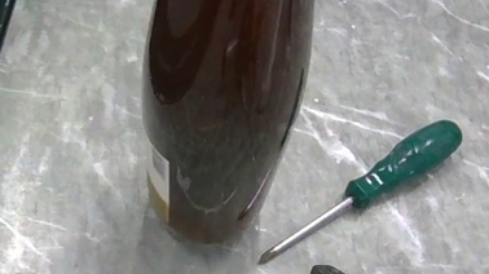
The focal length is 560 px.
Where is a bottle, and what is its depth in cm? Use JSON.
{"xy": [230, 23], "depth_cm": 19.5}
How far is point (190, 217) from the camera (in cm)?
30.1
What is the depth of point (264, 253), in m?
0.362
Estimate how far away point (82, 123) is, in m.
0.409
